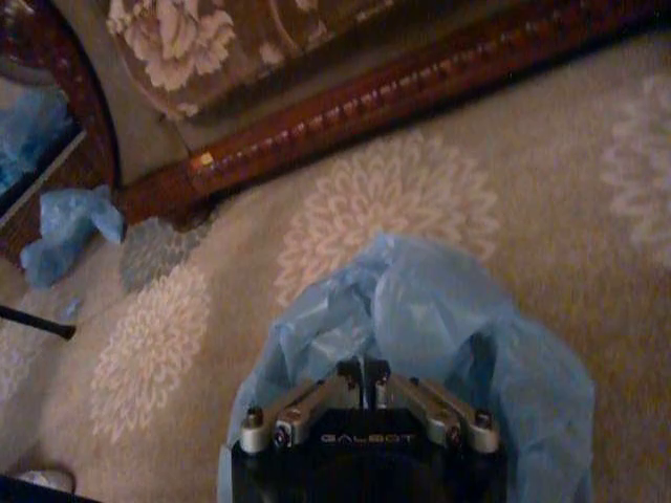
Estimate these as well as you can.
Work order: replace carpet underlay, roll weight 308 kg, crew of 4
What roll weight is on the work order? The roll weight is listed as 308 kg.
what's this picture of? It's a gripper's view of blue plastic over a flower-patterned carpet, next to furniture with carved wood trim.
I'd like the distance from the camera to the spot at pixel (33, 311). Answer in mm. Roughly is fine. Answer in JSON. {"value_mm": 1079}
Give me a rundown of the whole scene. A black and metallic gripper reaches in from the bottom, with crumpled blue plastic around it. Below is a beige carpet with large pale flower patterns, and along the top is upholstered furniture with carved, reddish-brown wood trim. More blue plastic lies over on the left.
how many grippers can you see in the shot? Just one.
